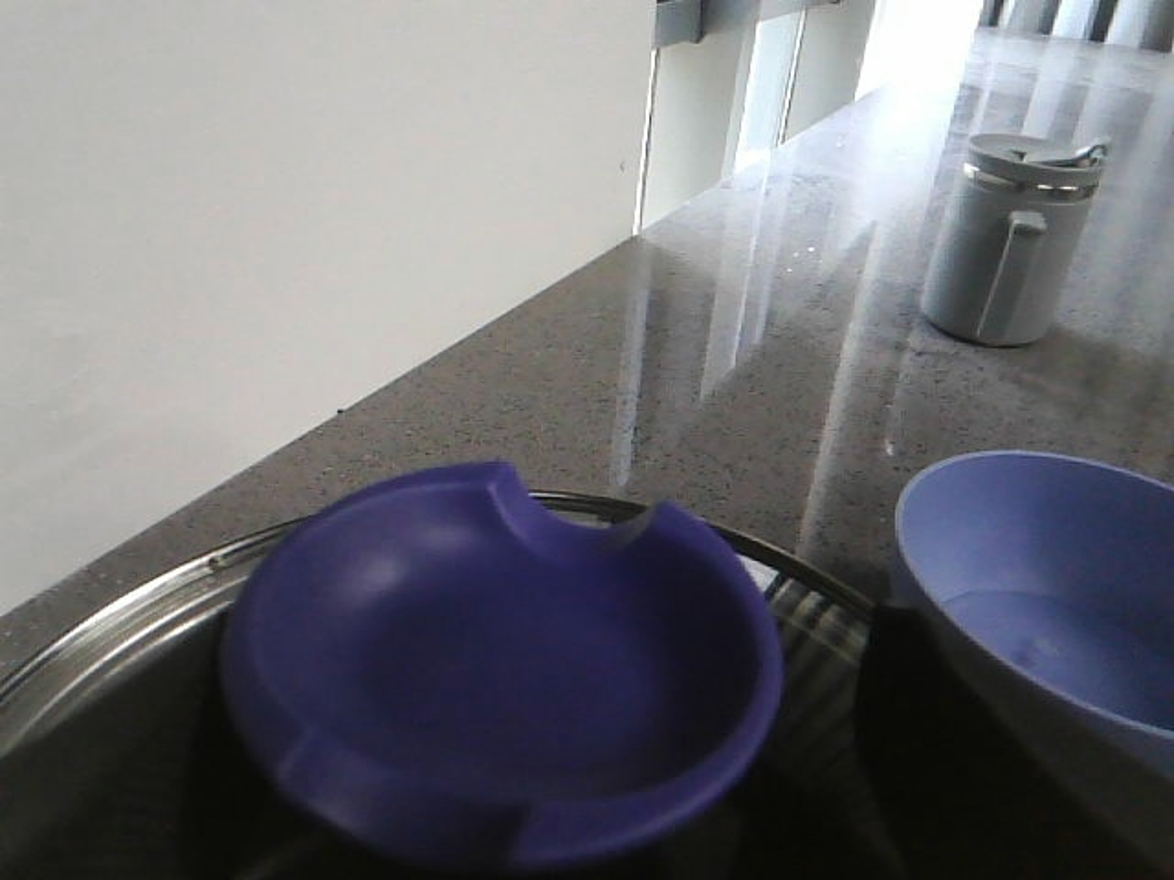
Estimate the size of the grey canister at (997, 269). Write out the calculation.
Actual size: about 13.6 cm
Edge pixels: (974, 340), (1041, 140)
Apparent size = sqrt((1041 - 974)^2 + (340 - 140)^2) = 211 px
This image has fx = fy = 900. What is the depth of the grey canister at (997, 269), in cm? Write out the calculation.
Distance from the camera = focal length * actual size / apparent size = 900 * 13.6 / 211 = 58.0 cm
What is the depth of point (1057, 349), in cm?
61.3
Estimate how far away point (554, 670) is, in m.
0.104
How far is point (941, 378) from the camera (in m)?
0.565
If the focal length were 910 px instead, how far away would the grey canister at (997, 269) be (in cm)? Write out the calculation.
Distance from the camera = focal length * actual size / apparent size = 910 * 13.6 / 211 = 58.7 cm
